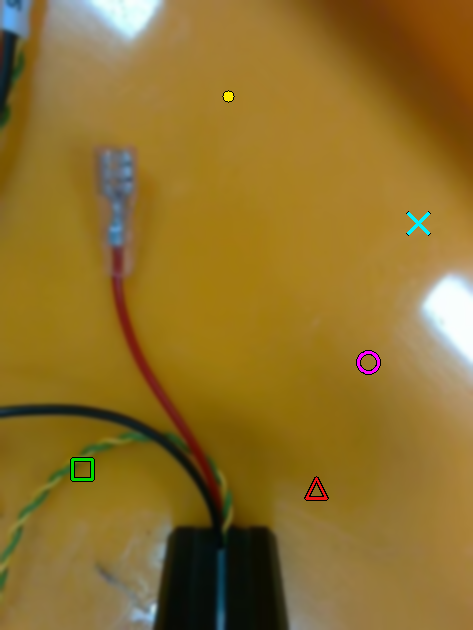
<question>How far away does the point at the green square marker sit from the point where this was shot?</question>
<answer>9.3 cm.</answer>
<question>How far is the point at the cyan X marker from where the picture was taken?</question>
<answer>8.7 cm.</answer>
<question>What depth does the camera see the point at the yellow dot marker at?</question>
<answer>8.1 cm.</answer>
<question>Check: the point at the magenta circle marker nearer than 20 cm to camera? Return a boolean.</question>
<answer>True</answer>
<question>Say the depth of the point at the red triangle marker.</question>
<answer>9.7 cm.</answer>
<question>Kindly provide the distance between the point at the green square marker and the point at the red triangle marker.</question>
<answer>5.1 cm.</answer>
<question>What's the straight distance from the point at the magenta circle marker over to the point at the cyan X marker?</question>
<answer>2.9 cm.</answer>
